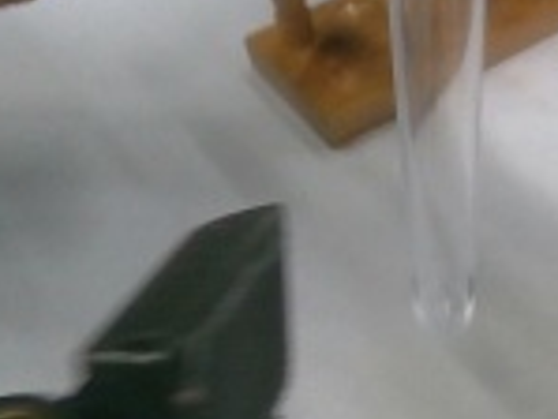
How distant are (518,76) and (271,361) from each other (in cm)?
25.3

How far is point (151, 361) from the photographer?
0.242ft

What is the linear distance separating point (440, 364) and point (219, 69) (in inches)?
6.92

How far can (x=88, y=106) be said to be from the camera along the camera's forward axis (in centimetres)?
35.8

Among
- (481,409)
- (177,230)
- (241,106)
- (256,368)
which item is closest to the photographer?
(256,368)

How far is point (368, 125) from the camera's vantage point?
0.31m

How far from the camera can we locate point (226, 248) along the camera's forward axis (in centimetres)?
9.5

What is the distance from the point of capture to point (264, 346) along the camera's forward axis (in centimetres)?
9.1

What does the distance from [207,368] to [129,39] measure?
329mm

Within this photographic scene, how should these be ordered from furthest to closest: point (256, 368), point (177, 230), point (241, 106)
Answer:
point (241, 106), point (177, 230), point (256, 368)

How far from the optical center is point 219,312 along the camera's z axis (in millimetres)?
80

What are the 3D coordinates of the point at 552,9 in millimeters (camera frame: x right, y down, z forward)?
(111, -82, 319)

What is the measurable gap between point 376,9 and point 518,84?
0.228 ft

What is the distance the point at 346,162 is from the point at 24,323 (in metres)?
0.12

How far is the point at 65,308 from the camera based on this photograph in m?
0.28

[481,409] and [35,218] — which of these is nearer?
[481,409]

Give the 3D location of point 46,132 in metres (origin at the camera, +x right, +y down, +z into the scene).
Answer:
(-0.090, -0.031, 0.352)

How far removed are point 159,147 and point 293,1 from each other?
0.08 metres

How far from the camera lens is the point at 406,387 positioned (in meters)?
0.23

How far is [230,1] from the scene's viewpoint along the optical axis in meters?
0.39

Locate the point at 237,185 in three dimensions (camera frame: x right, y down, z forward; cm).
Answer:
(-1.3, -0.9, 30.8)

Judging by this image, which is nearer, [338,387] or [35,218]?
[338,387]
